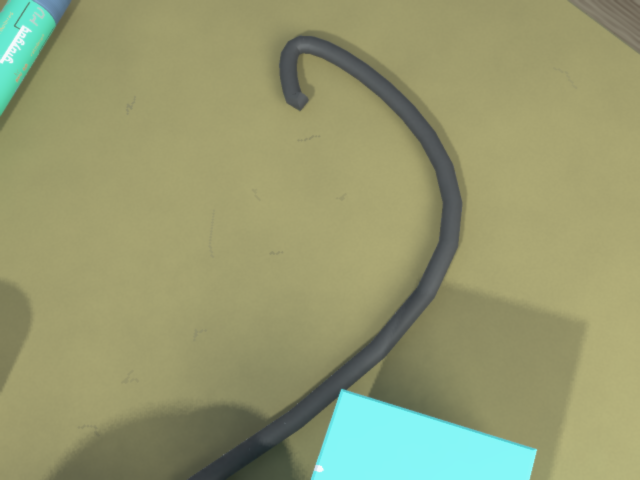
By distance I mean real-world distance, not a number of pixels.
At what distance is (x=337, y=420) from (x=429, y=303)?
6.6cm

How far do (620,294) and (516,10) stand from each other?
0.11 metres

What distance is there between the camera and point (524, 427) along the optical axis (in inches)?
10.40

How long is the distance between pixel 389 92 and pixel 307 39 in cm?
3.6

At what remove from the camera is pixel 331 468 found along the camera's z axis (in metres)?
0.22

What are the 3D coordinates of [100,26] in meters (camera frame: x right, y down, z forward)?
(-0.080, -0.077, 0.338)

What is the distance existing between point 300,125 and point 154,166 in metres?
0.05

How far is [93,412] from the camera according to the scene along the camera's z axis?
0.912 ft

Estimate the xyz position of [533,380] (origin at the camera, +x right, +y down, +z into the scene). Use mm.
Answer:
(62, 41, 269)

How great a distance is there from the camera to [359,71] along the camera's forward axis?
1.026ft

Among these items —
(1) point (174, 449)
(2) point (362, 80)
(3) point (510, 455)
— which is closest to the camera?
(3) point (510, 455)

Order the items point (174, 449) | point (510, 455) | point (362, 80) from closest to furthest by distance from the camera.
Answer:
point (510, 455)
point (174, 449)
point (362, 80)

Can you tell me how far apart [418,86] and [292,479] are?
0.447 ft

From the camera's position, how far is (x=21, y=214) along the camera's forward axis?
1.013 ft

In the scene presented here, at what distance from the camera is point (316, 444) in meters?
0.27

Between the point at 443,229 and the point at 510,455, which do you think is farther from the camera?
the point at 443,229

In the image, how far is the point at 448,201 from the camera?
0.949 feet

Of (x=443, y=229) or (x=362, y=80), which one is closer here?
(x=443, y=229)

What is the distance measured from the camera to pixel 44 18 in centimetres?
32.6

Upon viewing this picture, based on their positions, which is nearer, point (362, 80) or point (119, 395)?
point (119, 395)

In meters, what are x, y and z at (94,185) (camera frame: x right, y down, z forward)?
(-0.075, -0.018, 0.311)

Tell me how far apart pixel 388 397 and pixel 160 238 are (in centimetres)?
9.0

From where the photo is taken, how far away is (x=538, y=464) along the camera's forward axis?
259 millimetres
